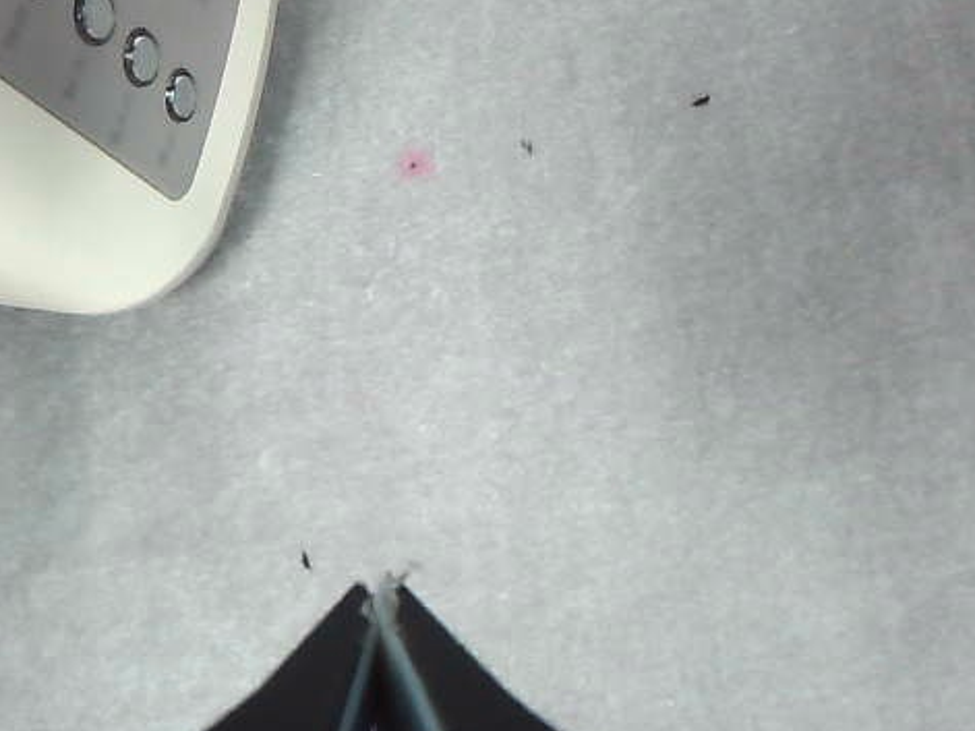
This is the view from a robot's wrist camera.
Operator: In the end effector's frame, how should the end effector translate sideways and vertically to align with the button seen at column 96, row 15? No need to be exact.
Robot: 7 cm to the left; 8 cm up
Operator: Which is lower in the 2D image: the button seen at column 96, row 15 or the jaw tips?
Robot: the jaw tips
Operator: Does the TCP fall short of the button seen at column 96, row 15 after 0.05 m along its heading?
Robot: yes
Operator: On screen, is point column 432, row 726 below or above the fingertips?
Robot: below
